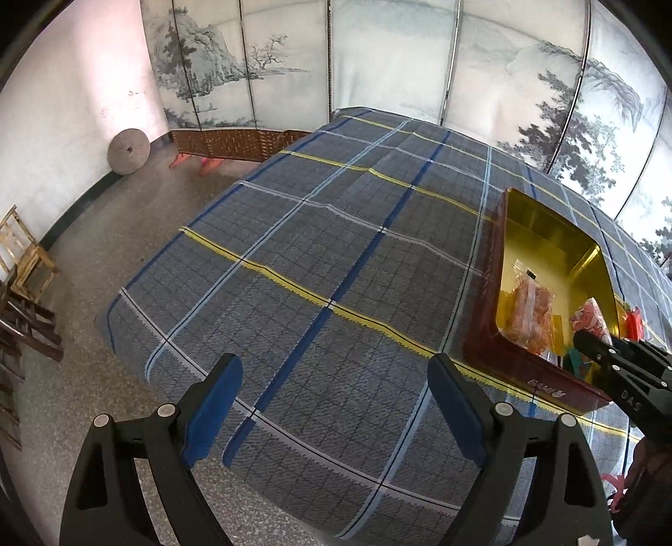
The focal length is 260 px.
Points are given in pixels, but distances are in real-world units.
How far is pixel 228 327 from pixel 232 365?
11.8cm

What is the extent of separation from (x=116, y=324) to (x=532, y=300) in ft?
1.318

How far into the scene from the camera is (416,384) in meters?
0.179

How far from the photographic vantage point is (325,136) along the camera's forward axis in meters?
0.430

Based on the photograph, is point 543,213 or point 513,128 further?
point 513,128

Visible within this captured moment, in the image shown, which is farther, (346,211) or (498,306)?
(346,211)

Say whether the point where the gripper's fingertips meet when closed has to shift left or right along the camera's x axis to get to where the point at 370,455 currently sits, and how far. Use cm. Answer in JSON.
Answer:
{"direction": "right", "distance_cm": 2.5}

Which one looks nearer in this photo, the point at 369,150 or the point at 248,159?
the point at 369,150

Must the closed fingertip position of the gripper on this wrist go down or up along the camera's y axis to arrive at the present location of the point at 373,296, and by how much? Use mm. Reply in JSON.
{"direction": "up", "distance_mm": 25}

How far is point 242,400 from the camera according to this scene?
169 millimetres

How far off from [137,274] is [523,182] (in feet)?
2.110

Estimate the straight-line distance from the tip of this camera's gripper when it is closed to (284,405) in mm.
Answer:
73

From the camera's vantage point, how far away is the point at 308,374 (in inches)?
7.23

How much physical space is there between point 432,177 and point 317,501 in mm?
412

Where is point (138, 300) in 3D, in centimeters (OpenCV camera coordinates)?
(-20.7, 1.5, 21.6)

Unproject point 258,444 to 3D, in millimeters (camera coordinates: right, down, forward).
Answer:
(-54, 111, 151)

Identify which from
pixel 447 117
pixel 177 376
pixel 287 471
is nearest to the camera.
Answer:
pixel 287 471

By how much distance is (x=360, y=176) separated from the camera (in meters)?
0.341

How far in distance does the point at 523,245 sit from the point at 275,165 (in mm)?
374

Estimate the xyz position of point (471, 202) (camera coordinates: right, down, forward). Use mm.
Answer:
(192, -117, 316)

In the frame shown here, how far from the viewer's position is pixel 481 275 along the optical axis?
24.1 centimetres

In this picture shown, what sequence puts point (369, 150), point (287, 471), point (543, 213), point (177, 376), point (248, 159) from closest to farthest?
point (287, 471), point (177, 376), point (543, 213), point (369, 150), point (248, 159)

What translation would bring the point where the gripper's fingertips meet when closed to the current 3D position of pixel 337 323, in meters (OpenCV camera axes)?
(0.003, -0.004, 0.079)

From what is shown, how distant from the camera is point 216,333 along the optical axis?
201 millimetres

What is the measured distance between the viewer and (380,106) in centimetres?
90.2

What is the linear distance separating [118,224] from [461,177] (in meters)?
2.002

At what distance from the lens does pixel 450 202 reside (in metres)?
0.313
